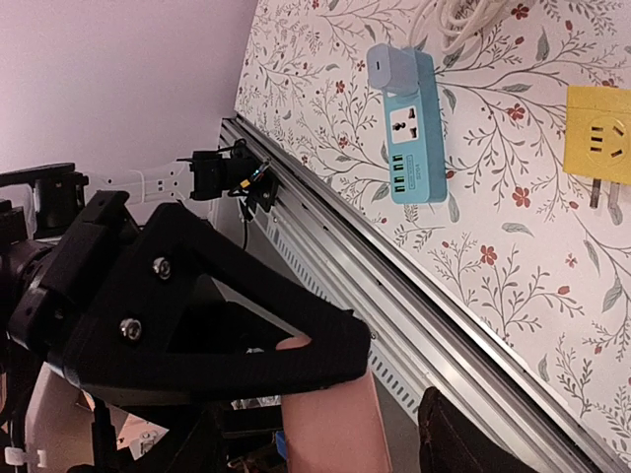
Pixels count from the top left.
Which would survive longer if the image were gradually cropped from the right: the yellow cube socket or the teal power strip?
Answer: The teal power strip.
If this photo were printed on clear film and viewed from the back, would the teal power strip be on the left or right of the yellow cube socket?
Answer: Right.
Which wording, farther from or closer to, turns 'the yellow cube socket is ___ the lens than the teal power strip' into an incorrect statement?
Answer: Farther from.
